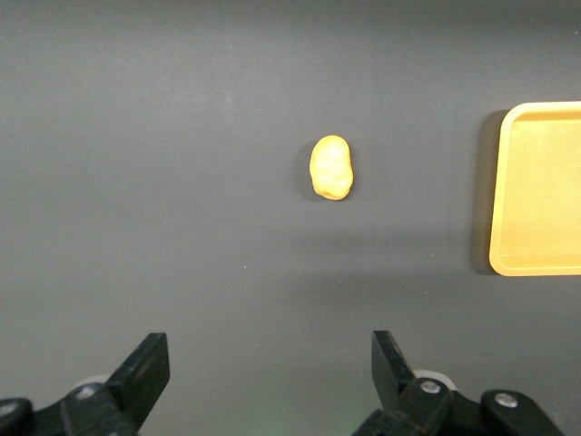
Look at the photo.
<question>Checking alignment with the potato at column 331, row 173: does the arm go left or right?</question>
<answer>right</answer>
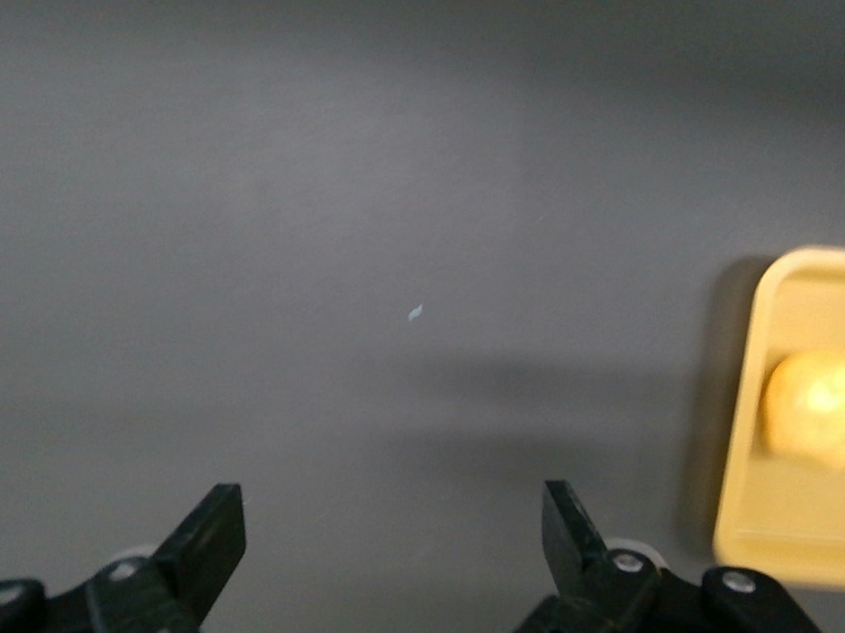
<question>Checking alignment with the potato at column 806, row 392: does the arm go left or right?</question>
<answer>right</answer>
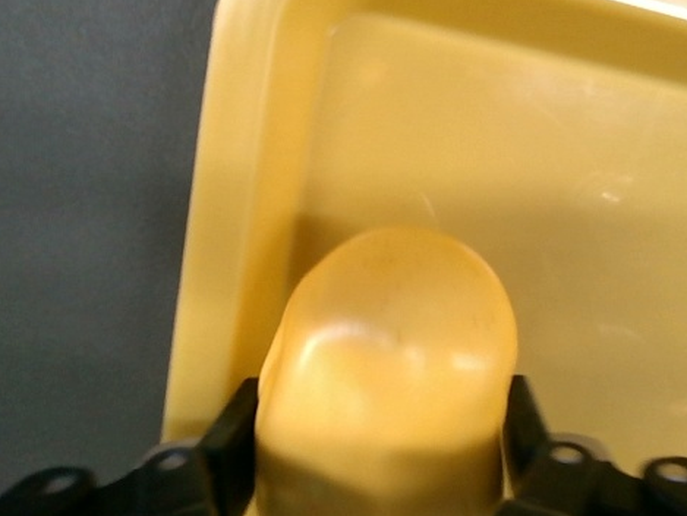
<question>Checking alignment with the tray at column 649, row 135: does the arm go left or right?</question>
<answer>right</answer>
